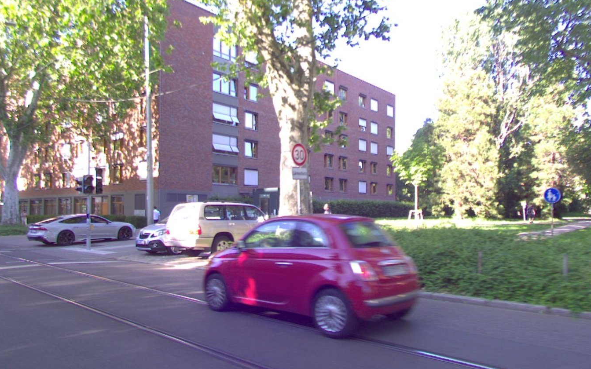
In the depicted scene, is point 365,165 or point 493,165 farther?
point 365,165

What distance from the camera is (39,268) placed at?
39.6 feet

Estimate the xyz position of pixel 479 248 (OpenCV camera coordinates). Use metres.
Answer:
(3.87, 1.31, 8.99)

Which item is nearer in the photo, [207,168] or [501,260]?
[501,260]

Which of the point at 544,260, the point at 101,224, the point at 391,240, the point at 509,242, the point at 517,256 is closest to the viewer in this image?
the point at 391,240

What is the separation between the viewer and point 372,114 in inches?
2655

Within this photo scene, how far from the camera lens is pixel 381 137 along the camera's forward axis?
2721 inches

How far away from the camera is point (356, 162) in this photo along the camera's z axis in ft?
208

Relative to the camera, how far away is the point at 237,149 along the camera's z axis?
46.3 metres

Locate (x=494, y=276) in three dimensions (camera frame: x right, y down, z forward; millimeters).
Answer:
(3674, 1642, 7819)

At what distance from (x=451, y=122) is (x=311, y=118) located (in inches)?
1129

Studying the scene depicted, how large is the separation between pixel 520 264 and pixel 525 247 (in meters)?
1.15

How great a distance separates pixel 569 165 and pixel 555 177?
2.89m

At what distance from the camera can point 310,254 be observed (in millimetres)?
5440

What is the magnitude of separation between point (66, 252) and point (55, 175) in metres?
40.2

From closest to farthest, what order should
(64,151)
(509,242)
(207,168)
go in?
(509,242), (207,168), (64,151)

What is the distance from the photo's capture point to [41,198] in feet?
184

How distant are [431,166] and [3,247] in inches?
811

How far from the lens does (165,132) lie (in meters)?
40.2

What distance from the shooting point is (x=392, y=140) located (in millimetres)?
71881

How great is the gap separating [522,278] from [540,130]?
43.0m

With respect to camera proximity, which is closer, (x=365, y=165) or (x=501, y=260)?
(x=501, y=260)

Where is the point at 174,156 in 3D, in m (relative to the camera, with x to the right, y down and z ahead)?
(-10.85, -2.45, 40.76)
